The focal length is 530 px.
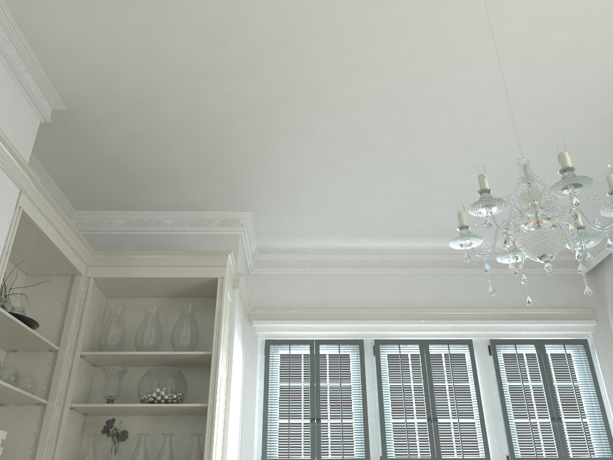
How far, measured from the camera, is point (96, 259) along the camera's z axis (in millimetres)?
3696

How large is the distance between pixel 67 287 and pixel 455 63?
9.26 ft

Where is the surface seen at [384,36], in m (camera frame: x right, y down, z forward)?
(0.40, -0.99, 2.71)

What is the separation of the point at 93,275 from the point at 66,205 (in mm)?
806

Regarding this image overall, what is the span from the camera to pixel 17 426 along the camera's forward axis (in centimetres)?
316

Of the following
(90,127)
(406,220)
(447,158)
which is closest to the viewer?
(90,127)

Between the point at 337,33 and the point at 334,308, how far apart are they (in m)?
2.73

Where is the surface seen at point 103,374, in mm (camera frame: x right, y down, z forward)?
(-1420, 1006, 3710)

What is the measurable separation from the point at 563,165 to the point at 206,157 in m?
2.46

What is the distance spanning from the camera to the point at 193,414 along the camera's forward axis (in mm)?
3579

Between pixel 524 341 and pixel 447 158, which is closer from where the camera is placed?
pixel 447 158

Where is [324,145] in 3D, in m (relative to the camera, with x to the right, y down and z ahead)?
(0.12, -0.56, 3.51)

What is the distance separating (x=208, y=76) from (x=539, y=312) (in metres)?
3.61

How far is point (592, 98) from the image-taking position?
312 centimetres

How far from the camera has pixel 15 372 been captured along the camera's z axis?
2.94m

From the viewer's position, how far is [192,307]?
3721 millimetres

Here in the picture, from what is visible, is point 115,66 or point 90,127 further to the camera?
point 90,127

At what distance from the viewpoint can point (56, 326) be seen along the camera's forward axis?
3.44m

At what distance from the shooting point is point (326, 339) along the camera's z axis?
4.71 m

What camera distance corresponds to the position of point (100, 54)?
9.21 ft

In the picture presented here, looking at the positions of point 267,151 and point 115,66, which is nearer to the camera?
point 115,66

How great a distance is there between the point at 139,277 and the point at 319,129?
1.59 m

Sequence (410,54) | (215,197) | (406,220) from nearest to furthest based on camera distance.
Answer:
(410,54) → (215,197) → (406,220)
